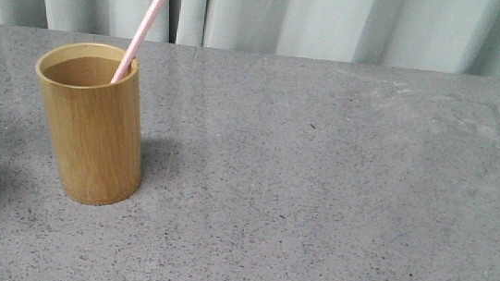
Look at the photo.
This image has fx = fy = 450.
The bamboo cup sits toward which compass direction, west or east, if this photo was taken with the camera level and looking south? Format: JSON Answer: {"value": "east"}
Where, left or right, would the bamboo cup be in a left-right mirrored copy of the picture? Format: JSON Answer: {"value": "right"}
